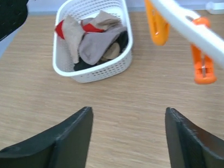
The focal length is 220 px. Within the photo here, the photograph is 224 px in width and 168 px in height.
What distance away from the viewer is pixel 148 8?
6.94 inches

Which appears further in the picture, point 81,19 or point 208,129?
point 81,19

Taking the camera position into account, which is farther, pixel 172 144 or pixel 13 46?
pixel 13 46

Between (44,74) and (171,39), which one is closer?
(171,39)

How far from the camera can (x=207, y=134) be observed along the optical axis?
0.09m

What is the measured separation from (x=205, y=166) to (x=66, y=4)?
79.3cm

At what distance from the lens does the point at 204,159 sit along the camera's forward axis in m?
0.07

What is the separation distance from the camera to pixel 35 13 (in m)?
0.97

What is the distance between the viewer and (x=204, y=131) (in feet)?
0.31

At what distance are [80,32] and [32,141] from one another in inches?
22.44

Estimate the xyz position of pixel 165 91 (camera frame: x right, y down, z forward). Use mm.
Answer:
(141, 19, 559)

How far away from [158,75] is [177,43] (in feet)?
0.40

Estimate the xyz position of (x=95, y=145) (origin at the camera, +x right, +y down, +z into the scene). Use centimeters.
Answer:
(-4.2, 15.6, 55.0)

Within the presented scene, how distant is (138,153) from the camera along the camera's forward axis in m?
0.50

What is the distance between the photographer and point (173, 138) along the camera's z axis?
0.385 ft

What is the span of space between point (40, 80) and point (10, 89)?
11.9 cm

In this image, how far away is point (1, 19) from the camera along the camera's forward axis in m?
0.28
